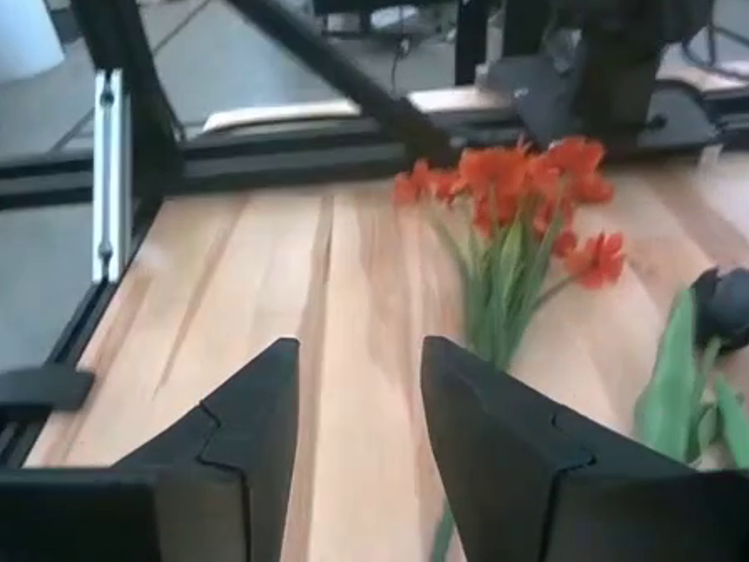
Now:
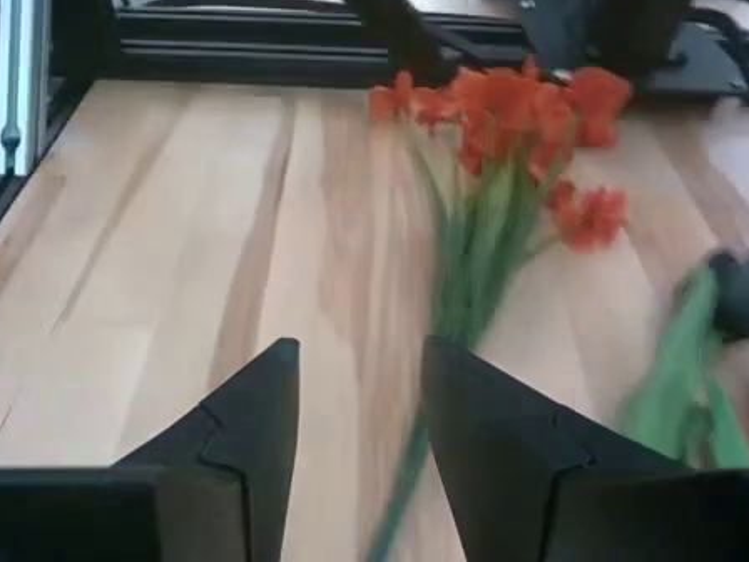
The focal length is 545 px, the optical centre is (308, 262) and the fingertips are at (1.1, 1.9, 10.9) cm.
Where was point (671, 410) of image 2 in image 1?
[677, 411]
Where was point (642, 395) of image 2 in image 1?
[646, 399]
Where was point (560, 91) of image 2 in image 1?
[548, 158]
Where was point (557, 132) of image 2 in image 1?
[552, 192]
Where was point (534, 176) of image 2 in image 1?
[538, 230]
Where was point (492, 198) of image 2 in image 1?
[504, 252]
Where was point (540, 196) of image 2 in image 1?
[546, 246]
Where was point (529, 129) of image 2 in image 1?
[528, 193]
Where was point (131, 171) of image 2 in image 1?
[202, 267]
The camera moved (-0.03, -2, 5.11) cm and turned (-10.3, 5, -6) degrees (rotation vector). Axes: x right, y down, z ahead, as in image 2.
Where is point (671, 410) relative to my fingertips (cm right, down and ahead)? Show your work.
Same point in image 1: (677, 411)
Lens distortion: small
Corrected for the turn = (677, 411) rotated by (10.3, -5, 6) degrees = (589, 337)
Parallax in x = 589 − 671 = -82 px
Pixels from centre = 589 − 308 = 281 px
Depth = (focal length × move right − pixels from centre × move ahead) ÷ parallax = (545 × (-0.03) − 281 × 5.11) ÷ (-82) = (-16.35 − 1435.91) ÷ (-82) = -1452.26 ÷ (-82) = 17.7 cm
Right of the camera ≈ 11.9 cm
Down from the camera ≈ 4.9 cm
Offset = (right, down, depth) − fingertips = (11.9, 4.9, 17.7) − (1.1, 1.9, 10.9) = (10.8, 3.0, 6.8) cm
Between the fingers? no
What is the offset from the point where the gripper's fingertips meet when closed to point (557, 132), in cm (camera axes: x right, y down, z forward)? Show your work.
Same point in image 1: (552, 192)
Lens distortion: small
Corrected for the turn = (552, 192) rotated by (10.3, -5, 6) degrees = (515, 117)
Parallax in x = 515 − 557 = -42 px
Pixels from centre = 515 − 308 = 207 px
Depth = (focal length × move right − pixels from centre × move ahead) ÷ parallax = (545 × (-0.03) − 207 × 5.11) ÷ (-42) = (-16.35 − 1057.77) ÷ (-42) = -1074.12 ÷ (-42) = 25.6 cm
Right of the camera = (x − centre x) × depth ÷ focal length = (557 − 308) × 25.6 ÷ 545 = 11.7 cm
Down from the camera = (y − centre y) × depth ÷ focal length = (132 − 262) × 25.6 ÷ 545 = -6.1 cm
Offset = (right, down, depth) − fingertips = (11.7, -6.1, 25.6) − (1.1, 1.9, 10.9) = (10.6, -8.0, 14.7) cm
Between the fingers? no
